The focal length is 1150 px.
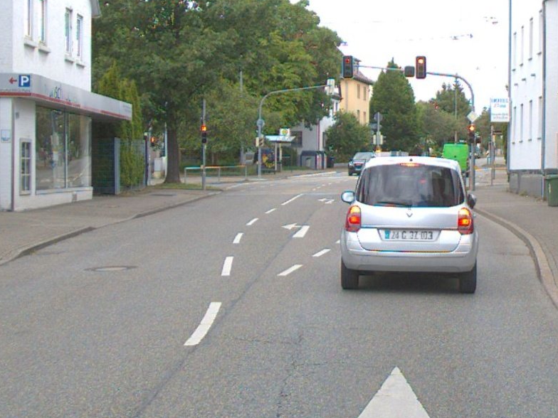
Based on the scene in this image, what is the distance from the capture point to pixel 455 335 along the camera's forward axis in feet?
33.8

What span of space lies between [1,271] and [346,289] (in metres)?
6.35

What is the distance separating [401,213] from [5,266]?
7.65m

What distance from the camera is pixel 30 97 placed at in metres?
31.8

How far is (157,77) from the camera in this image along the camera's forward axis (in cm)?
5443

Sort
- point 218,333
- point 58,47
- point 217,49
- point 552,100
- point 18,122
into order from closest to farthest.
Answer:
point 218,333
point 18,122
point 58,47
point 552,100
point 217,49

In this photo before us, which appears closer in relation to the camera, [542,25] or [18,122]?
[18,122]

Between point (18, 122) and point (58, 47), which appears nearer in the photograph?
point (18, 122)

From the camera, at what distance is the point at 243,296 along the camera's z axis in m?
13.1

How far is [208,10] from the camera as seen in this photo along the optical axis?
5827 cm

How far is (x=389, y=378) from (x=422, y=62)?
46449 millimetres

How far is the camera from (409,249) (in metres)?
13.1

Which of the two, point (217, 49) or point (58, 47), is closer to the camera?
point (58, 47)

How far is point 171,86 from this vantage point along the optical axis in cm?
5809

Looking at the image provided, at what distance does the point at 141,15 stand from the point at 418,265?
44427mm

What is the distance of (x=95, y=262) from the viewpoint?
1870 centimetres

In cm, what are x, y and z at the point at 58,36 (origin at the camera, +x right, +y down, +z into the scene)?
(-677, -510, 3633)

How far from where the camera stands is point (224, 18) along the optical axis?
59088 millimetres

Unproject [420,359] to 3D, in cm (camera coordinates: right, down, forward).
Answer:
(111, 112, 898)

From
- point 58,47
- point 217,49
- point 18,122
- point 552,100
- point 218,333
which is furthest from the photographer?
point 217,49

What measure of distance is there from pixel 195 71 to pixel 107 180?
1024cm

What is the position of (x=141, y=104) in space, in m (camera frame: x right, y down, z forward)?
(-6.36, -4.65, 54.53)

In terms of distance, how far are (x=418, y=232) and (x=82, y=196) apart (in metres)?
27.4
